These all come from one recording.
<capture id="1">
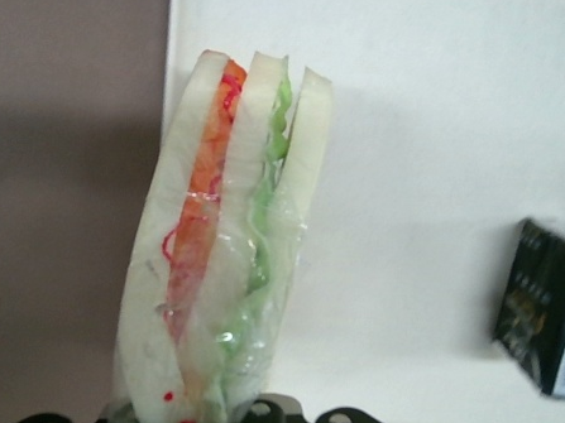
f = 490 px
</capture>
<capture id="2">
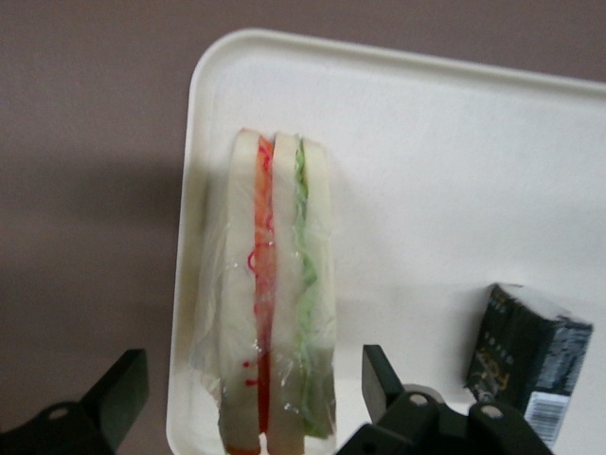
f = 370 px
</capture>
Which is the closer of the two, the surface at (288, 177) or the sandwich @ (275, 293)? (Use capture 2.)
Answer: the sandwich @ (275, 293)
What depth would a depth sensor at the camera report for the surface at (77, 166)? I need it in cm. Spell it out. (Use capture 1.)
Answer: twenty-four centimetres
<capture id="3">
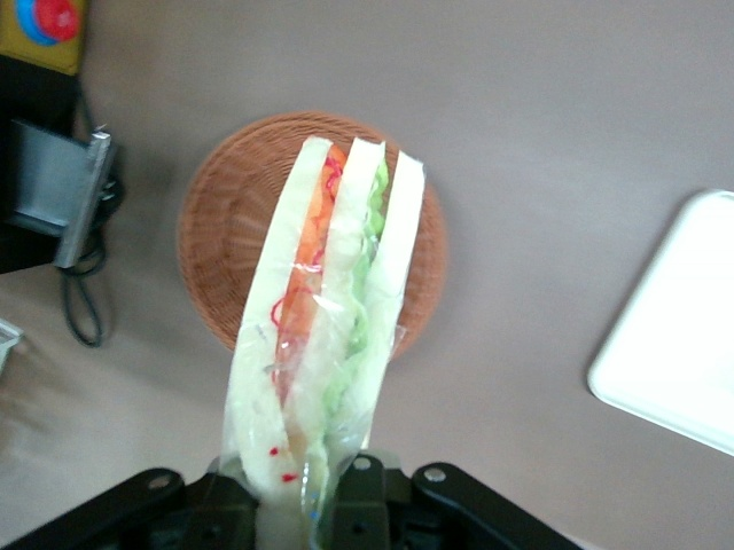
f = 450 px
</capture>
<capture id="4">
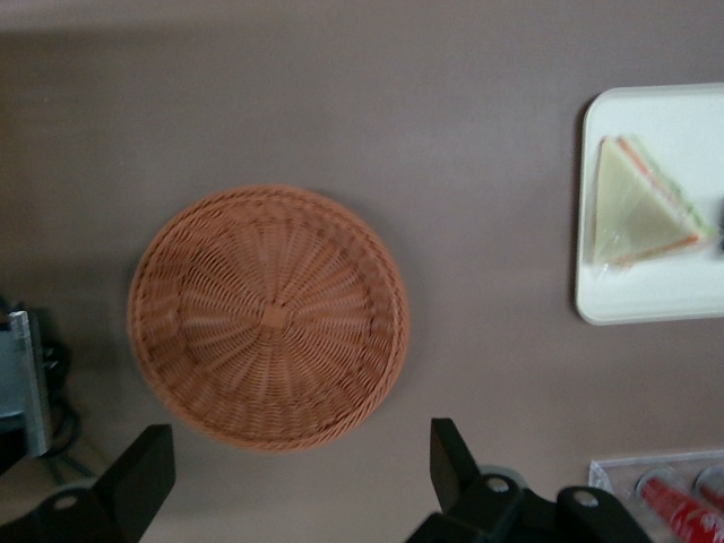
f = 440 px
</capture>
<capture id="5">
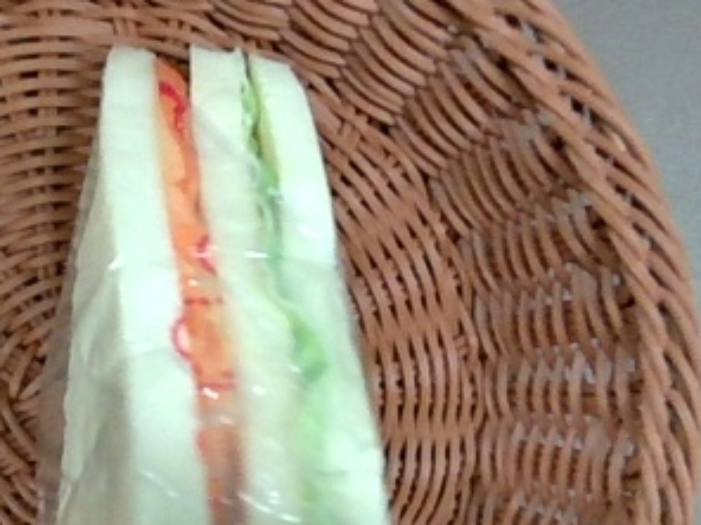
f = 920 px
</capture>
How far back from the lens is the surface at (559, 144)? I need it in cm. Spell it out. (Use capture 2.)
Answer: twenty-one centimetres
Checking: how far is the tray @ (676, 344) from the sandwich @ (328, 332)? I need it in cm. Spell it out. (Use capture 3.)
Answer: fifty-two centimetres
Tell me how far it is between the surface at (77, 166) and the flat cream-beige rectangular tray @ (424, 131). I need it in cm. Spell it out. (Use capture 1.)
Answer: eighteen centimetres
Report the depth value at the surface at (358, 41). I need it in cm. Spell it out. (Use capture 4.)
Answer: forty-six centimetres
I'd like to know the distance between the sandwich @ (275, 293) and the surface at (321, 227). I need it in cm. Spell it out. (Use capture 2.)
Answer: four centimetres
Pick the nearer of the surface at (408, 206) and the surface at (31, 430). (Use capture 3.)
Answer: the surface at (408, 206)
